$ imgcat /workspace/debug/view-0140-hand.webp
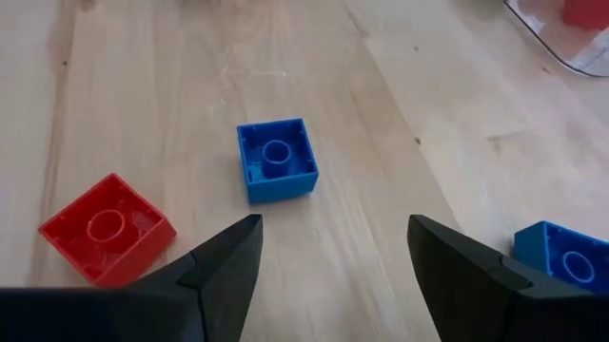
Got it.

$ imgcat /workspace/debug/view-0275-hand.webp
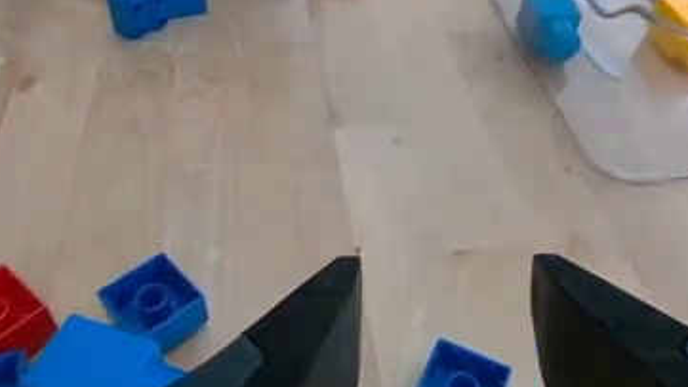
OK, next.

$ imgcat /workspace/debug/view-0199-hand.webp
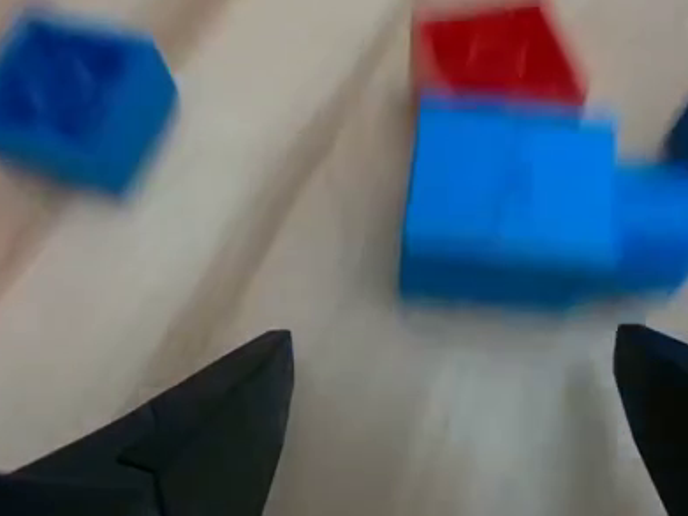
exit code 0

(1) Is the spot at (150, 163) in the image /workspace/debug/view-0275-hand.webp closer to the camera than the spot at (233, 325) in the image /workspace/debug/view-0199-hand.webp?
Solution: no
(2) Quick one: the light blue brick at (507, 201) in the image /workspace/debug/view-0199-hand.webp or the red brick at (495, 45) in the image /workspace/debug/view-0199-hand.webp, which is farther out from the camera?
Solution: red brick
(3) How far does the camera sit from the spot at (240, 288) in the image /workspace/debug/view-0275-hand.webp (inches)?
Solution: 11.5
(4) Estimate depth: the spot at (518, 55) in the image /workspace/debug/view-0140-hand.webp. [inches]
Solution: 9.3
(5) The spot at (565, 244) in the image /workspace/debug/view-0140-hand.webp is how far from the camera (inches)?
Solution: 5.5
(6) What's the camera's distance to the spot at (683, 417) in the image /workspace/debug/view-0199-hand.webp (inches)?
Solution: 3.1
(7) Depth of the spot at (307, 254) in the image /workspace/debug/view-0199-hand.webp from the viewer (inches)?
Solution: 5.2
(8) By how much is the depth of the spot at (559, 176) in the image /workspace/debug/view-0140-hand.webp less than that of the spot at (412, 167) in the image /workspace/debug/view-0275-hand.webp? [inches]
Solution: 6.7
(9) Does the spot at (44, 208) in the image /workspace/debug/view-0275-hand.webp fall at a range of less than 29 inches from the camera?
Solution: yes
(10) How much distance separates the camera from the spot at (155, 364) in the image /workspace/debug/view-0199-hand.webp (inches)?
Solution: 4.9
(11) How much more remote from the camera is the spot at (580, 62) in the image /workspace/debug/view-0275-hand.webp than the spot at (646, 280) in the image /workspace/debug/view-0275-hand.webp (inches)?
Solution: 5.0
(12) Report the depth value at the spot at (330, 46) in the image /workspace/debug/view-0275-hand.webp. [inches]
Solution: 16.9
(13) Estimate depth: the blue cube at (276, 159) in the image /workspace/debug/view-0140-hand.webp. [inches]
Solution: 5.8
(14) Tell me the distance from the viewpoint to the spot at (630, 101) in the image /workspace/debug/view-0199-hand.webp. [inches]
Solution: 5.7
